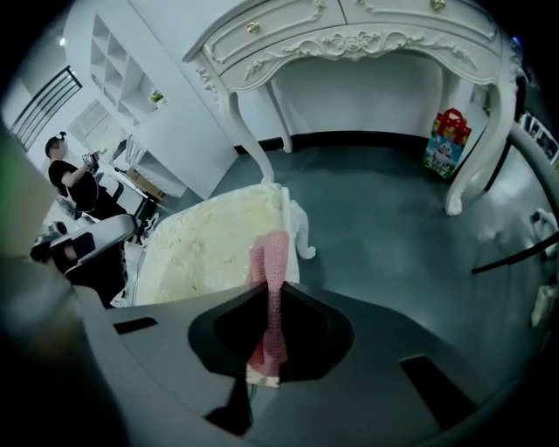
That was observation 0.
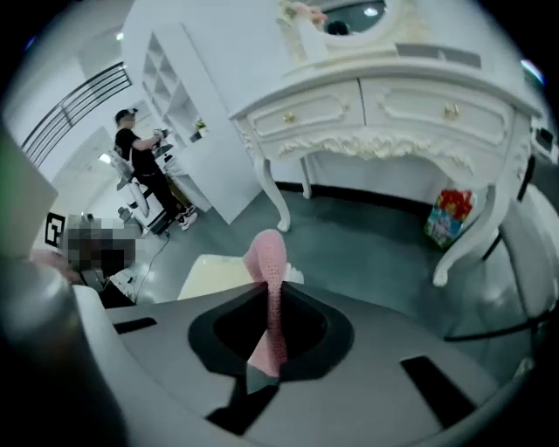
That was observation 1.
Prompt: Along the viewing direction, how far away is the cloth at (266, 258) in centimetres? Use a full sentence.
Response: The z-distance from the camera to the cloth at (266, 258) is 10.1 cm.

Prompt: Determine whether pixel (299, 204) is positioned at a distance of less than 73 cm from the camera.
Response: Nope

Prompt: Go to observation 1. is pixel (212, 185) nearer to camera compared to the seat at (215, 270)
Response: Nope

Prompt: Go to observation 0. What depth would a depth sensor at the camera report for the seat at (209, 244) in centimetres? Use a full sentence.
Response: The seat at (209, 244) sits 15.4 cm from the camera.

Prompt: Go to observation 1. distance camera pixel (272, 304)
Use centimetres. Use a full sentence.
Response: Pixel (272, 304) lies at roughly 9.4 cm from the camera.

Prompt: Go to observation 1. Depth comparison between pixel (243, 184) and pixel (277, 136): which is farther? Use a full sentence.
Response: Between pixel (243, 184) and pixel (277, 136), the object deeper in the scene is pixel (243, 184).

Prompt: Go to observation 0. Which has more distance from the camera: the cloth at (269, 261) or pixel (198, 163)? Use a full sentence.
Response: Of the two, pixel (198, 163) and the cloth at (269, 261), the farther is pixel (198, 163).

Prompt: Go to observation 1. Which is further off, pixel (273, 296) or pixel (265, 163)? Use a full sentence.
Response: Comparing how far pixel (273, 296) and pixel (265, 163) are from the camera, the farther is pixel (265, 163).

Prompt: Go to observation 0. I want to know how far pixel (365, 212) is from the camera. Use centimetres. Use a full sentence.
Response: Pixel (365, 212) is at a depth of 51.2 cm.

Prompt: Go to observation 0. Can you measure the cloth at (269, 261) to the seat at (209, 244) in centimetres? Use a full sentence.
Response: The Euclidean distance from the cloth at (269, 261) to the seat at (209, 244) measures 9.6 cm.

